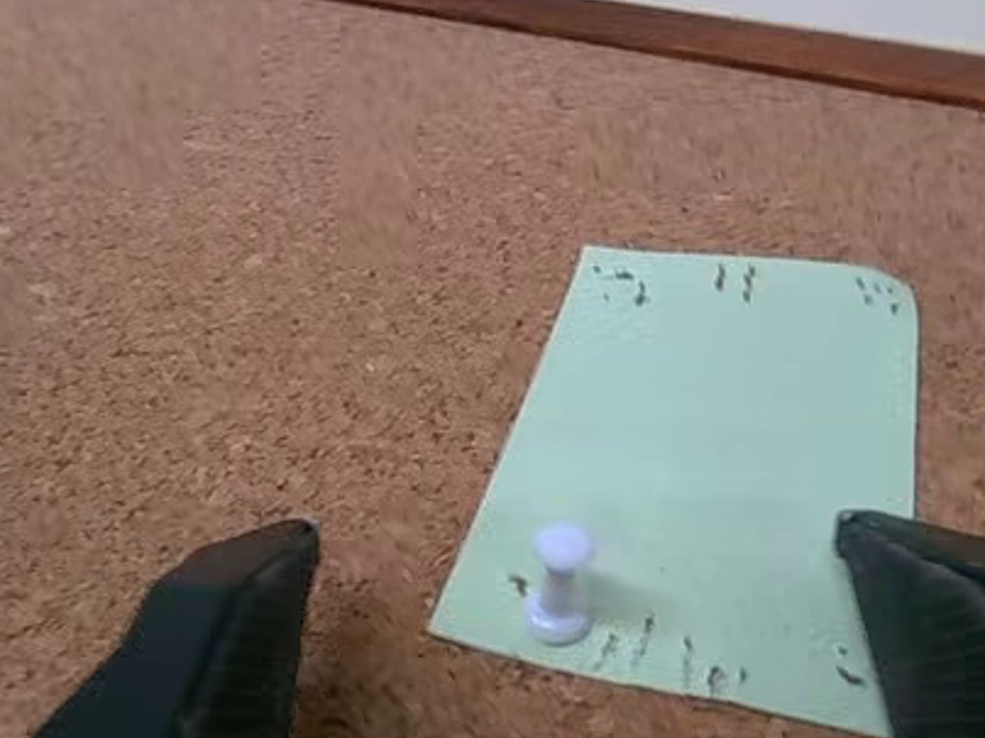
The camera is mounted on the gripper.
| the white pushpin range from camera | 101 mm |
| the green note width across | 50 mm |
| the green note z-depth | 118 mm |
